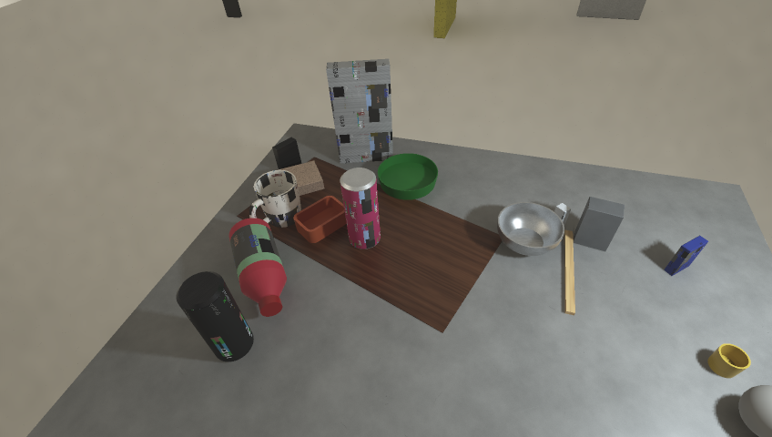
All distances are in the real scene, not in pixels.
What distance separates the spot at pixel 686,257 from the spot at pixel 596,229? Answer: 12 centimeters.
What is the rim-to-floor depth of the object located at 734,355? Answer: 2 centimeters.
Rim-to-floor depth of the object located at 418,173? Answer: 2 centimeters.
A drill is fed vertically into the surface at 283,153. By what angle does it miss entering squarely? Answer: 90 degrees.
